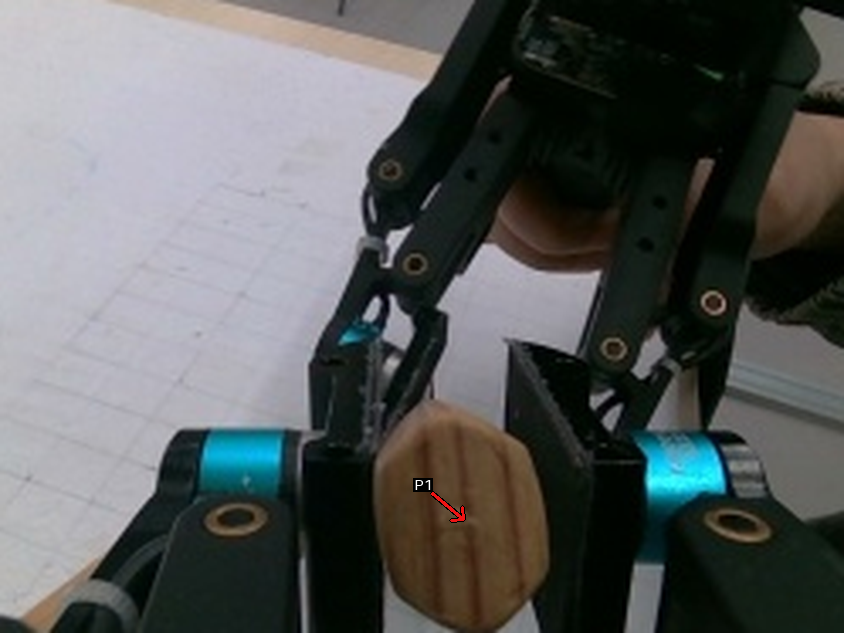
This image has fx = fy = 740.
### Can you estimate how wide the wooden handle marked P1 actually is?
1.7 cm

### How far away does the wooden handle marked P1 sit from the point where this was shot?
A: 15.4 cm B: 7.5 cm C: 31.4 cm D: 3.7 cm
B

